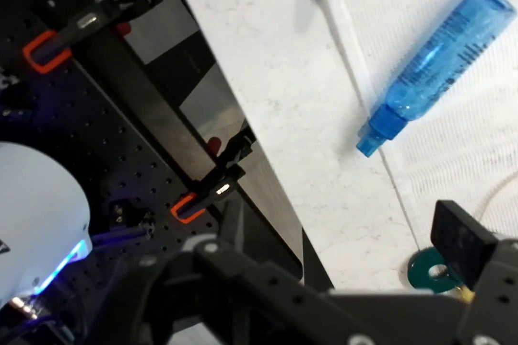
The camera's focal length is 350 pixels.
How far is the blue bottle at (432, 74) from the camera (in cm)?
22.3
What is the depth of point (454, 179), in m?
0.294
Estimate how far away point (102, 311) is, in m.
0.087
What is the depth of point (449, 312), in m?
0.088
